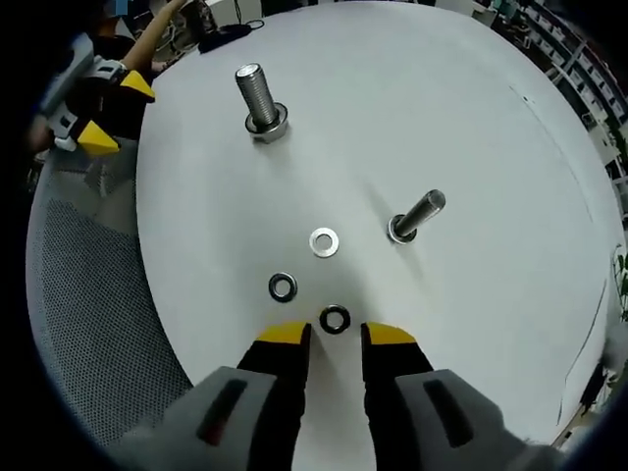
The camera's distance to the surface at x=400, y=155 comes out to 14.9 cm.
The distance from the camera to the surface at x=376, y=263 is 13.1 cm.
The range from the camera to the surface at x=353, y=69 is 17.9 cm.
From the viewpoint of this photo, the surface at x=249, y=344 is 12.3 cm away.
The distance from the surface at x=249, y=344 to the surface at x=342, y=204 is 11.9 cm.
